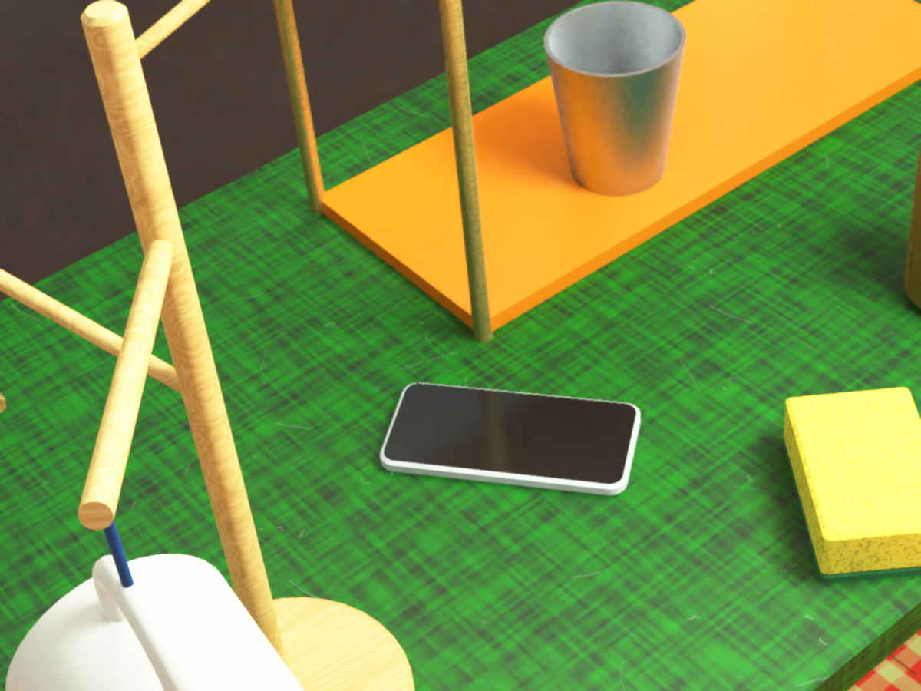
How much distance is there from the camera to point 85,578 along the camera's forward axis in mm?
903

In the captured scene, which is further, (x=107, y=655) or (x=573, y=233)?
(x=573, y=233)

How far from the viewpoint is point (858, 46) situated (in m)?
1.21

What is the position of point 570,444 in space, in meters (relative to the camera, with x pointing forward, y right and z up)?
(0.936, 0.062, -0.056)

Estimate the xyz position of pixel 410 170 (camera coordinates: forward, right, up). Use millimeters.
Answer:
(1141, -35, 120)

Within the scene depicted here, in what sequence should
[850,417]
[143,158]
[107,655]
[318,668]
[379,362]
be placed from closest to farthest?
[107,655], [143,158], [318,668], [850,417], [379,362]

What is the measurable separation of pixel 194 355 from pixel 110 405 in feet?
0.47

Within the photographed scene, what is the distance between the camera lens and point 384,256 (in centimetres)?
108.4

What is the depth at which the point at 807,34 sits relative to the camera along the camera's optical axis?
122.7 centimetres

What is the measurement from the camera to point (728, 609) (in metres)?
0.85

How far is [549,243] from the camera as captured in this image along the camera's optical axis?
106.9 centimetres

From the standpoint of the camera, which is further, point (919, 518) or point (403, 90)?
point (403, 90)

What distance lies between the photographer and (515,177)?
1124mm

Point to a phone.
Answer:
(513, 438)

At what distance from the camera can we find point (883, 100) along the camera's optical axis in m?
1.18

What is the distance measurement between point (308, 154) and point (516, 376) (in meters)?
0.22

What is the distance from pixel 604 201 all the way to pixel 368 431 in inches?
9.58

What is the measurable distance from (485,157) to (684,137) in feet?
0.45
